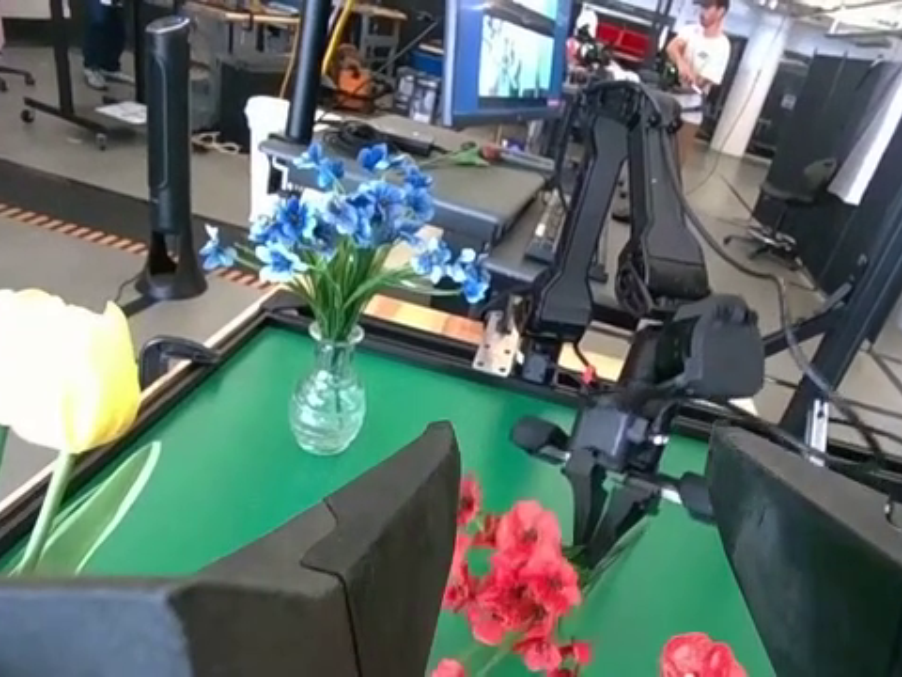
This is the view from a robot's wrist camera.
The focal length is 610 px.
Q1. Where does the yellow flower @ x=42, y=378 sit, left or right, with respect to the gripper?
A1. Left.

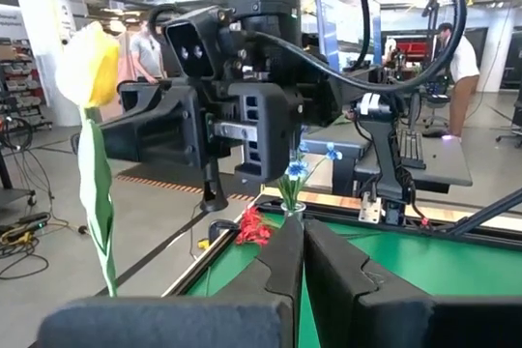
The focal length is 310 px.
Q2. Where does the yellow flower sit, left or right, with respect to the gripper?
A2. Left.

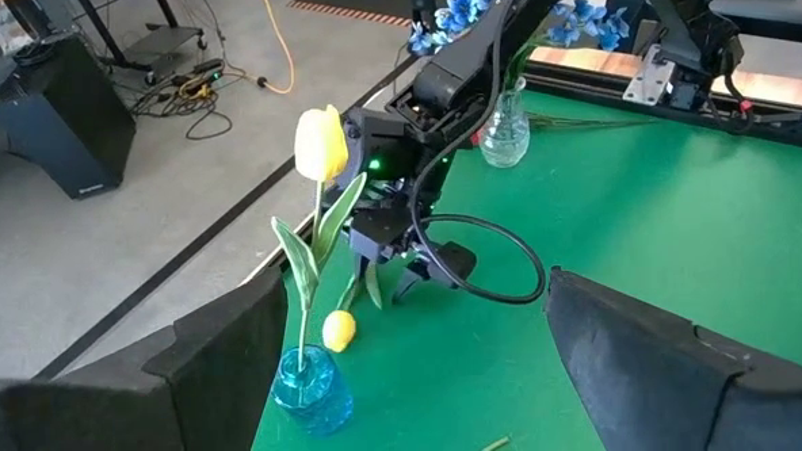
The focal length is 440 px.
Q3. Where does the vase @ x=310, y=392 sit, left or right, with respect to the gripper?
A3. Left.

